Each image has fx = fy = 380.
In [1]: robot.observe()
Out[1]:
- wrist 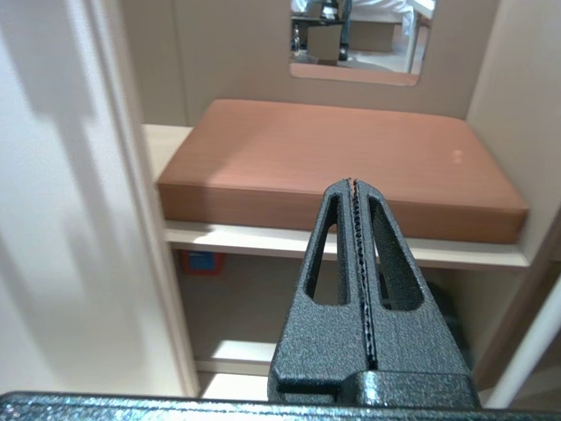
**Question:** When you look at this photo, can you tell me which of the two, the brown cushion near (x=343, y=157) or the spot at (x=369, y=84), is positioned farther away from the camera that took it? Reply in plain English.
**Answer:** My answer is the spot at (x=369, y=84).

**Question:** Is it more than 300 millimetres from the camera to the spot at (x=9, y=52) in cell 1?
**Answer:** yep

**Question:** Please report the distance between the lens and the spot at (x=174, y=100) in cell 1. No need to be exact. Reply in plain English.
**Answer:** About 1067 millimetres from the camera.

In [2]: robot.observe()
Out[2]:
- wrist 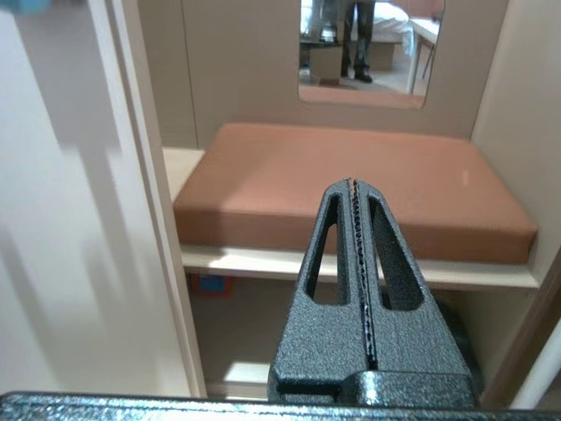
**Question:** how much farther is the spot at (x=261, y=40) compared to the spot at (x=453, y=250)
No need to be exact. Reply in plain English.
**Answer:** About 262 millimetres.

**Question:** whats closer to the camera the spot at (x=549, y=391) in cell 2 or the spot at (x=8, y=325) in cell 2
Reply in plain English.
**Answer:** The closer one is the spot at (x=8, y=325) in cell 2.

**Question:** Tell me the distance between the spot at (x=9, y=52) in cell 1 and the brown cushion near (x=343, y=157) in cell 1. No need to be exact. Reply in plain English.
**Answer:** Just about 536 millimetres.

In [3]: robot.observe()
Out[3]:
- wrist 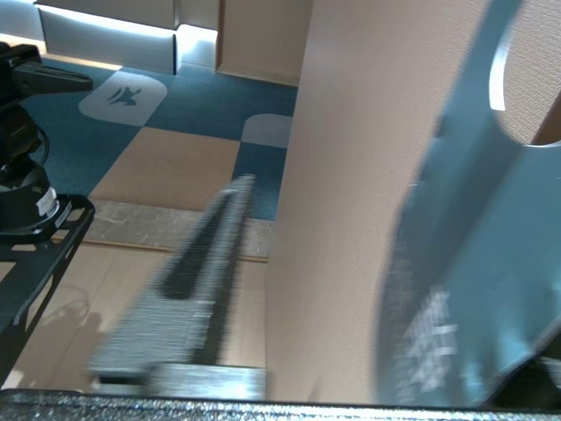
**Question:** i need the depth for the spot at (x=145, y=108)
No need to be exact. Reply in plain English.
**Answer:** The depth is 2372 millimetres.

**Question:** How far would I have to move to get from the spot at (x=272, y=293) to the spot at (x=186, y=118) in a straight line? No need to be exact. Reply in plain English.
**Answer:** ~1573 millimetres

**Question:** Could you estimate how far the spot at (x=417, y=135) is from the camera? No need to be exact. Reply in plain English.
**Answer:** Around 231 millimetres.

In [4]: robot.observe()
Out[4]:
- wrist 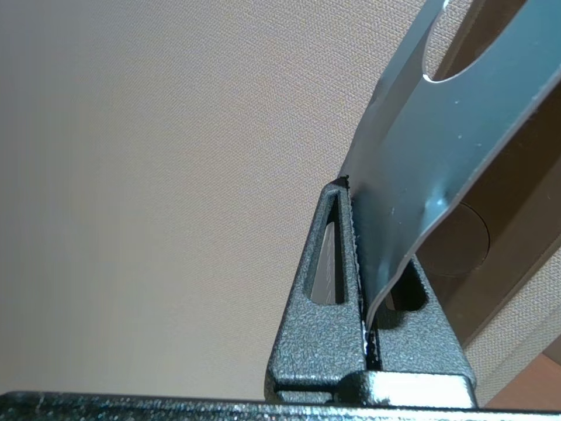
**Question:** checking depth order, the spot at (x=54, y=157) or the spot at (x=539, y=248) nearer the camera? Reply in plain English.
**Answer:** The spot at (x=539, y=248) is closer.

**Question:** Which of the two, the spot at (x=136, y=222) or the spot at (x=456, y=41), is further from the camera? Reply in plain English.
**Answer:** The spot at (x=136, y=222), by depth.

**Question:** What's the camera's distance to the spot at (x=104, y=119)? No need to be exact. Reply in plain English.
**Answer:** Depth: 289 millimetres.

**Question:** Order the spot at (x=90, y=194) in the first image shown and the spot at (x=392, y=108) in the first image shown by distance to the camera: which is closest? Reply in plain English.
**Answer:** The nearer one is the spot at (x=90, y=194) in the first image shown.

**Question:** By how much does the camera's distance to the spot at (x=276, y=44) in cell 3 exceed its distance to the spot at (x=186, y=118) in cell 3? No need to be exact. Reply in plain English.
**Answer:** Approximately 655 millimetres.

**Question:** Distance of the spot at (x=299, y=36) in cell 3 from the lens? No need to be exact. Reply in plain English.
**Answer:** Looks like 2939 millimetres.

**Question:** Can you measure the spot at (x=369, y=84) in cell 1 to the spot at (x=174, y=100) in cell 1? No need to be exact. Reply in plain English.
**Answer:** Close to 531 millimetres.

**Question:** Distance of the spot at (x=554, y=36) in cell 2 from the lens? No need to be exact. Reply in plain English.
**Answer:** 637 millimetres from the camera.

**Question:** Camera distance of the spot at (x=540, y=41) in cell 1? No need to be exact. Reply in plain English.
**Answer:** Close to 648 millimetres.

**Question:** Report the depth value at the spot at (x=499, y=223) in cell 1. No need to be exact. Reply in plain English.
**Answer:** That's 654 millimetres.

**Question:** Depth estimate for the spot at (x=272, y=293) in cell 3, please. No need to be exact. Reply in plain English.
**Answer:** It's about 1062 millimetres away.

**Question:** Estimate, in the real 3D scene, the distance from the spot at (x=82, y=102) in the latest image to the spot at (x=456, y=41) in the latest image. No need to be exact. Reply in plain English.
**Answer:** Estimated: 271 millimetres.

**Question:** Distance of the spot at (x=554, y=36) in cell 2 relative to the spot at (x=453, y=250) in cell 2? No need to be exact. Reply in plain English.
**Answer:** Close to 432 millimetres.

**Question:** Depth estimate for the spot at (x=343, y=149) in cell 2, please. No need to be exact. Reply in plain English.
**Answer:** The spot at (x=343, y=149) in cell 2 sits about 903 millimetres away.

